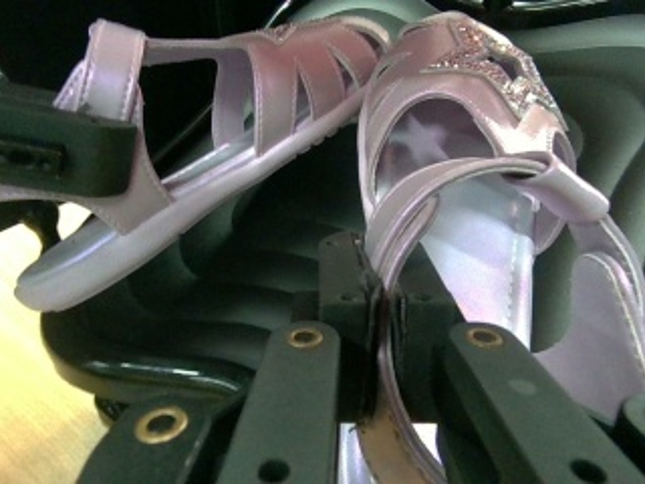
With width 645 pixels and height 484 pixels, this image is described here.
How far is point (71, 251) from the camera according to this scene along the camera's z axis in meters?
0.15

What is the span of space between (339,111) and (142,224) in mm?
83

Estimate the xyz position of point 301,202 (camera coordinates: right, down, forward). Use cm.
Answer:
(-1.0, -2.0, 21.8)

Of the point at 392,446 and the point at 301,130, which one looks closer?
the point at 392,446

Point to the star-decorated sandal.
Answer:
(478,160)

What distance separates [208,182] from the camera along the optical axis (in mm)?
162

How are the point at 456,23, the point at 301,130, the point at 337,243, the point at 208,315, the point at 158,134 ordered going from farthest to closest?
the point at 158,134
the point at 208,315
the point at 301,130
the point at 456,23
the point at 337,243

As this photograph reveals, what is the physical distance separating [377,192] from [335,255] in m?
0.04

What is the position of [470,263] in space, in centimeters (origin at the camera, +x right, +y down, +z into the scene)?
(4.2, 0.6, 12.4)

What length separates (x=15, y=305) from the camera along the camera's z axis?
35.3 centimetres

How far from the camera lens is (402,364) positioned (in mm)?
80

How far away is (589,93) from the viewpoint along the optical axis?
20.5cm

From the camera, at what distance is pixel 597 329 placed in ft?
0.35

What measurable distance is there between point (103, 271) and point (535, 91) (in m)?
0.14

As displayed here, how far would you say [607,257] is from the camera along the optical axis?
0.11m

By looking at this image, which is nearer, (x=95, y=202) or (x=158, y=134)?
(x=95, y=202)

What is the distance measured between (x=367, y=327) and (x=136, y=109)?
0.10 m

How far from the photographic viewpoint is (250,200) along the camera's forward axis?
0.23m
